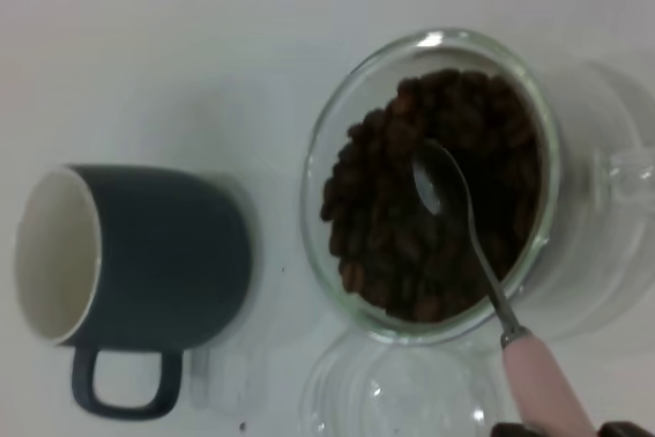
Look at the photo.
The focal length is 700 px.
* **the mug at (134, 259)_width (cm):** 11.0
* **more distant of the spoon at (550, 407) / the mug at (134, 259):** mug
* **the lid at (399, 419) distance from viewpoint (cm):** 30.1
